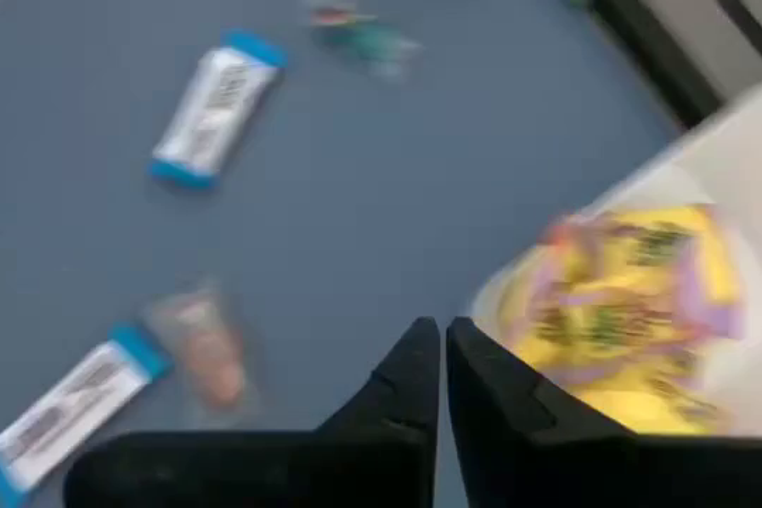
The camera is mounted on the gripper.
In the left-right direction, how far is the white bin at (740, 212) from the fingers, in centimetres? right 18.1 centimetres
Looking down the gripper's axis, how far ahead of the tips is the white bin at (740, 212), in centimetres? approx. 15.5 centimetres
